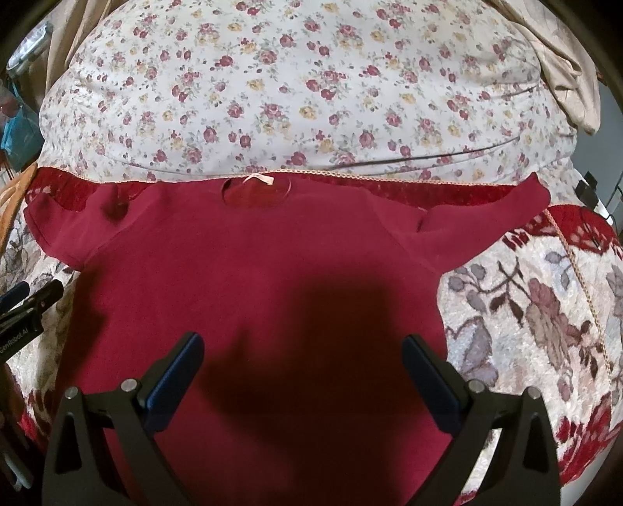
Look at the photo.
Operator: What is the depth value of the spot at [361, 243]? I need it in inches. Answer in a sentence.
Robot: From the lens, the spot at [361, 243] is about 9.0 inches away.
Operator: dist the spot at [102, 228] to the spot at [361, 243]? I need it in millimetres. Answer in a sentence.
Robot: The 3D distance between the spot at [102, 228] and the spot at [361, 243] comes to 308 millimetres.
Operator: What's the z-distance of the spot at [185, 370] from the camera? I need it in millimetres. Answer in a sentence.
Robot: The spot at [185, 370] appears at a camera distance of 84 millimetres.
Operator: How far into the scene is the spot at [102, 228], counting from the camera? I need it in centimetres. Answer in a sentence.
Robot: In camera coordinates, the spot at [102, 228] has a depth of 21.8 centimetres.
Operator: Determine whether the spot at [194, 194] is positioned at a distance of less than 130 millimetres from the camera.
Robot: nope
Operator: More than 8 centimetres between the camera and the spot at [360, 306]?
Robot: yep
